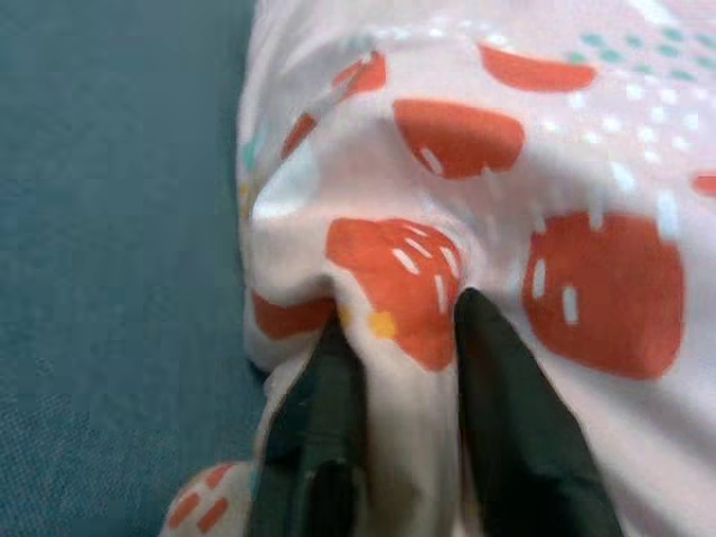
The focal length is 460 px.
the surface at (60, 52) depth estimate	16.6 centimeters
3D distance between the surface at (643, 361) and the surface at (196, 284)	15.1 centimeters
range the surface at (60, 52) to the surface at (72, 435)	13.6 centimeters
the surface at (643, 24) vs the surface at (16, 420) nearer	the surface at (16, 420)
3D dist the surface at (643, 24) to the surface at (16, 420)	20.4 centimeters
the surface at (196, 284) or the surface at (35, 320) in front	the surface at (35, 320)
